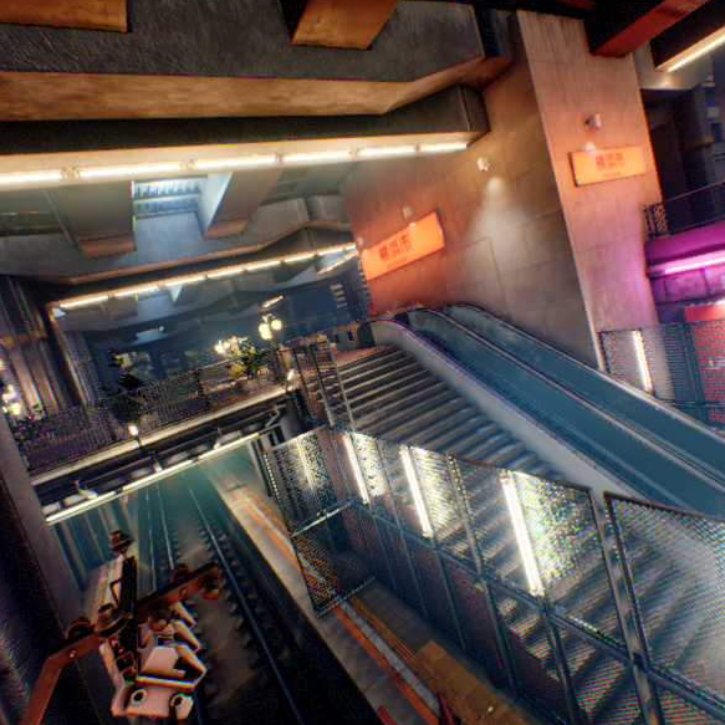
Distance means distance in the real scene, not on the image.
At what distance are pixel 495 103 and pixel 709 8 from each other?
9.59 meters

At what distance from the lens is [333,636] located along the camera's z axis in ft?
33.7

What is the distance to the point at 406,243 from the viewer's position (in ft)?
62.5

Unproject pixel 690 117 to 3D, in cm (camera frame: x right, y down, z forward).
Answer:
(1617, -1210, 1980)

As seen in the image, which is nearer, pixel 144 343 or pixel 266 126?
pixel 266 126

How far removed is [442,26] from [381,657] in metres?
16.3

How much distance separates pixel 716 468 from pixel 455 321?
338 inches

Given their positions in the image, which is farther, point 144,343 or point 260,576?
point 144,343

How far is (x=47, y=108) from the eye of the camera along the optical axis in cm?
738

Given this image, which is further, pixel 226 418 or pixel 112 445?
pixel 226 418

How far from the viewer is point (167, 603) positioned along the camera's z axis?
275cm

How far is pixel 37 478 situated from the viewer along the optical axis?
9856mm

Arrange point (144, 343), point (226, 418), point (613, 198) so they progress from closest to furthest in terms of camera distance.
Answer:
point (226, 418) < point (613, 198) < point (144, 343)

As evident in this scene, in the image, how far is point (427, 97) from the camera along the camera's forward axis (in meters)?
12.5

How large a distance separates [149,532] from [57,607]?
59.8 feet

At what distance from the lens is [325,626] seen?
10.7 m

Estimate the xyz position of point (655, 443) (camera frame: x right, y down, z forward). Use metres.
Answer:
(7.60, 2.09, 10.44)

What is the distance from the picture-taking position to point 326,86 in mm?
9383

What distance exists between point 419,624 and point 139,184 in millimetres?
17986

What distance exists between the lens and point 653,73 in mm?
16712

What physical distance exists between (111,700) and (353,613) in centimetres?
567

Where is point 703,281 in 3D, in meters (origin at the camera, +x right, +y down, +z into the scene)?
(11.61, -2.77, 13.73)

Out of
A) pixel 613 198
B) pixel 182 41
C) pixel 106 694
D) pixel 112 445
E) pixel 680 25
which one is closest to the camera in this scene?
pixel 182 41
